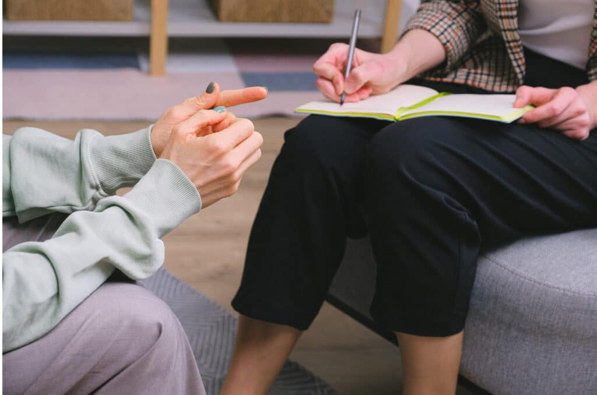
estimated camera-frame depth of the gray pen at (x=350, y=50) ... 143.8cm
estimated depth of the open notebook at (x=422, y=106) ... 140.4cm
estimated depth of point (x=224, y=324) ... 163.1cm
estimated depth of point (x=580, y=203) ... 135.1cm
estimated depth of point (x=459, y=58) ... 155.6cm
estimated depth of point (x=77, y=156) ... 118.8cm
